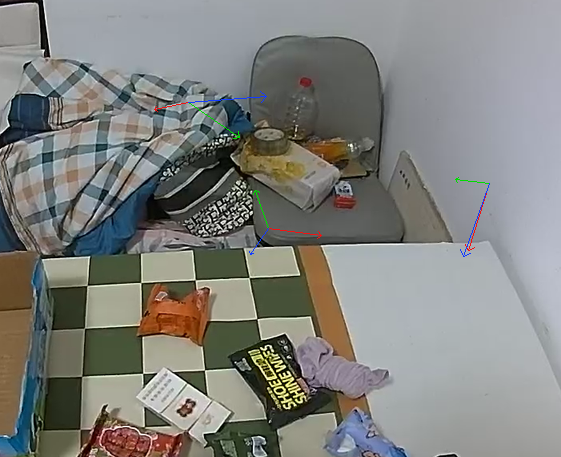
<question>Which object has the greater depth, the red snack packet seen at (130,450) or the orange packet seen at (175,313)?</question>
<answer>the orange packet</answer>
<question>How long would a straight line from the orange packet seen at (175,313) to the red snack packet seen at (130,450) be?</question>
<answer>193 mm</answer>
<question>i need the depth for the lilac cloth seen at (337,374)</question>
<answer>601 mm</answer>
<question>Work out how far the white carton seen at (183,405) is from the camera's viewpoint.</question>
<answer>567 mm</answer>
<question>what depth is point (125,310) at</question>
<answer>661 mm</answer>
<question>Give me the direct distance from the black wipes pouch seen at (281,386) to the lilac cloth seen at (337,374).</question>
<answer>73 mm</answer>
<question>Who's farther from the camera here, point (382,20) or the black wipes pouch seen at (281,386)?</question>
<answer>point (382,20)</answer>
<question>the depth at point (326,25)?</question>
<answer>1325 mm</answer>
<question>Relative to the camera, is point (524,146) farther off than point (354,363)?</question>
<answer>yes</answer>
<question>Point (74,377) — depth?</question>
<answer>572 mm</answer>
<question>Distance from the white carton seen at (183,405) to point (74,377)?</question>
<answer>149 mm</answer>
